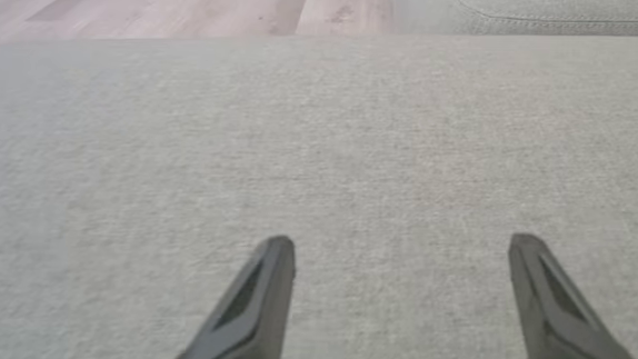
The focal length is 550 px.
Input: How much distance lies between the surface at x=357, y=269 and the surface at x=327, y=246, point to point?
Output: My estimate is 1.5cm.
Input: Give me the direct distance from the surface at x=188, y=262 to the surface at x=518, y=27.
Output: I get 44.4cm.
Input: how about the surface at x=327, y=246, is it farther than 9cm from the camera
Output: Yes.
Input: Estimate the camera's range to the surface at x=369, y=281.
Output: Depth: 17.1cm.
Input: What is the distance between the camera and the surface at x=495, y=307?
Output: Approximately 15.7cm.
